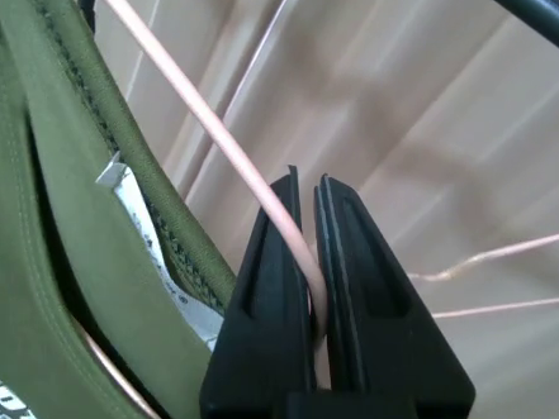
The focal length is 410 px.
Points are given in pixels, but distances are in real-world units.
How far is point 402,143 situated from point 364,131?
5.4 cm

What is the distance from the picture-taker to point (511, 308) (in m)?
0.575

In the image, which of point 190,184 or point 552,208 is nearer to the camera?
point 552,208

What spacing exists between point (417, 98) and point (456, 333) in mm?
381

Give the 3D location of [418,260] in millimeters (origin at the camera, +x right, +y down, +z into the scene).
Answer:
(211, 76, 618)

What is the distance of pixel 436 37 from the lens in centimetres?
45.7

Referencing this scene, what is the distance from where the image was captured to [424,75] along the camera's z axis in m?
0.486

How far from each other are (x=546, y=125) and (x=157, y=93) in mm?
622

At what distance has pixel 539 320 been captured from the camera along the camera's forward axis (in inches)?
22.13

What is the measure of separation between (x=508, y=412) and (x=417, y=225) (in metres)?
0.366

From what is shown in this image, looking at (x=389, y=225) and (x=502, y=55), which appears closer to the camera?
(x=502, y=55)

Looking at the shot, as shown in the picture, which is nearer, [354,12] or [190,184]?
[354,12]

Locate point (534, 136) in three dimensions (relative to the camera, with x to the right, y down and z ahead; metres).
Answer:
(0.289, -0.083, 0.459)

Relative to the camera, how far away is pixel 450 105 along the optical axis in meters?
0.489

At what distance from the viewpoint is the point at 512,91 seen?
1.470 ft

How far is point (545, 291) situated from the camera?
539mm

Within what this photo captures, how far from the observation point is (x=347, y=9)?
48.7 centimetres

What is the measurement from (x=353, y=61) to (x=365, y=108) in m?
0.063

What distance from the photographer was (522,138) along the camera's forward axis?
466 millimetres

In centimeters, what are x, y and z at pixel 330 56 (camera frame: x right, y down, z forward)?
(6.6, -19.9, 52.9)

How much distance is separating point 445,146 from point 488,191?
0.079 metres
